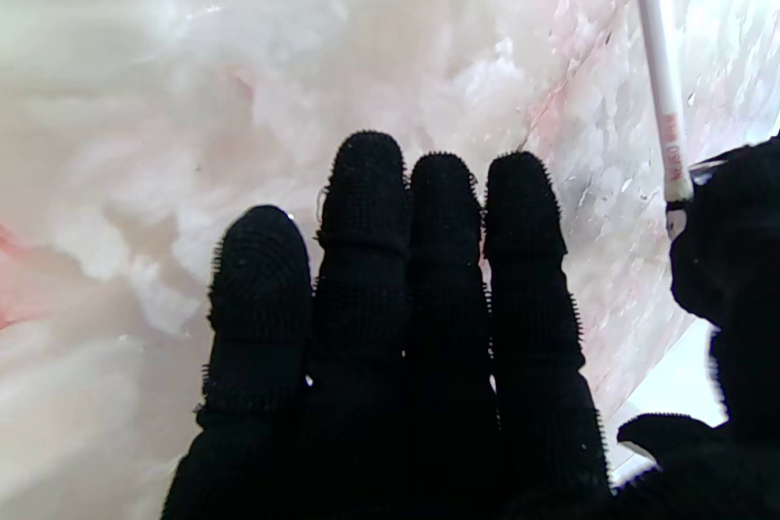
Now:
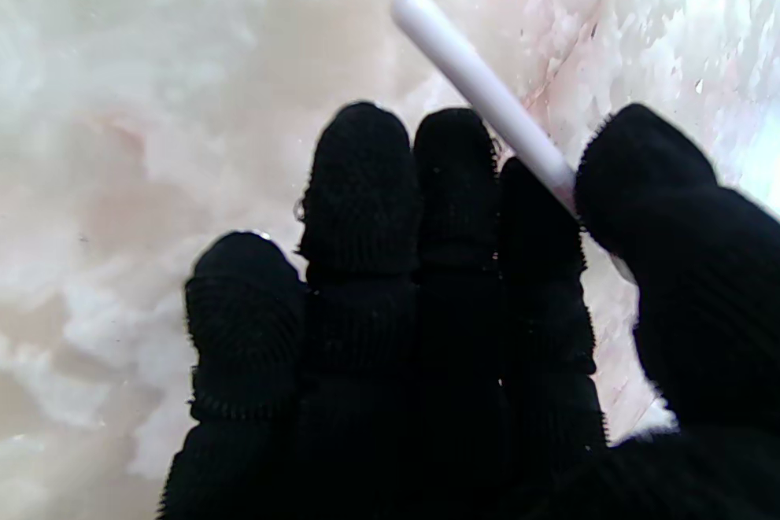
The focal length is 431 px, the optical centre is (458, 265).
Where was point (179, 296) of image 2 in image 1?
hidden
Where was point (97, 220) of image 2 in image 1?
[210, 154]
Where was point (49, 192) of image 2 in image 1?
[179, 125]
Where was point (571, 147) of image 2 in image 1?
[580, 141]
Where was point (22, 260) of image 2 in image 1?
[151, 180]
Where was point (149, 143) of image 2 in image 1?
[258, 93]
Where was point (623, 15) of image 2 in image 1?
[633, 27]
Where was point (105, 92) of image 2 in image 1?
[232, 46]
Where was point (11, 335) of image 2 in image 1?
[132, 245]
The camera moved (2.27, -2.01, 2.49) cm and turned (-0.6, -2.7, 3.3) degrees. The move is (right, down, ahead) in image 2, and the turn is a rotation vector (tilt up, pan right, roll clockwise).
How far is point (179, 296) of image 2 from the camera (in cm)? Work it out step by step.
Match in image 1: hidden, so can't triangulate
Estimated depth ≈ 13.4 cm
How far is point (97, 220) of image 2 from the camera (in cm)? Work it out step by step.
Match in image 1: (210, 154)
Lens distortion: small
Without the rotation = (210, 154) rotated by (0.6, 2.7, -3.3) degrees = (230, 166)
Parallax in x = 230 - 97 = 133 px
Pixels from centre = 230 - 458 = -228 px
Depth = (focal length × move right - pixels from centre × move ahead) / parallax = (431 × 2.27 - (-228) × 2.49) / 133 = (978.37 - (-567.72)) / 133 = 1546.09 / 133 = 11.6 cm
